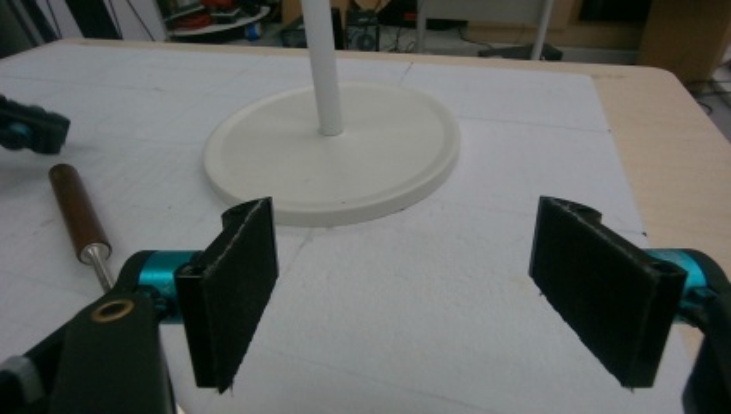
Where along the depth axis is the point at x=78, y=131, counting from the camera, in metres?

0.363

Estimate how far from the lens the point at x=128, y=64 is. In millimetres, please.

509

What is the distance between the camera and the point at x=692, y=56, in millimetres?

1663

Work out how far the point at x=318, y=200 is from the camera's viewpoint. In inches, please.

9.5

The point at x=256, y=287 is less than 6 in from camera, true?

yes

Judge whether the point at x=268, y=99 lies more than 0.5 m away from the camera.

no

